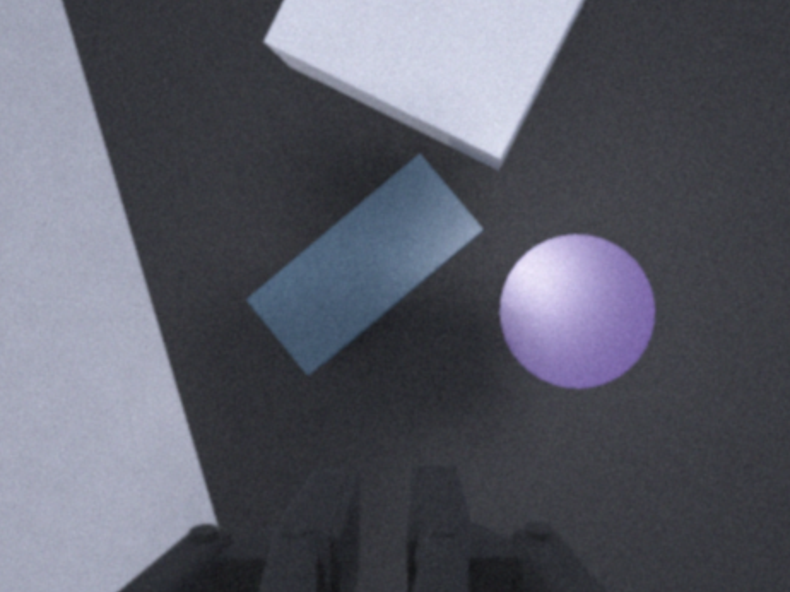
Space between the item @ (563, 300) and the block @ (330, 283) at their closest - 3.1 cm
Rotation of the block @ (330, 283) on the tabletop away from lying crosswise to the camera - 40°
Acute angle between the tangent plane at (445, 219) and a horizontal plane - 0°
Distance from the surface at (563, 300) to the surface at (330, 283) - 15.2 cm
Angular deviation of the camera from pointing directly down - 8°
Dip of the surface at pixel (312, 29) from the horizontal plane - 0°
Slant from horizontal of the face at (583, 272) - 0°
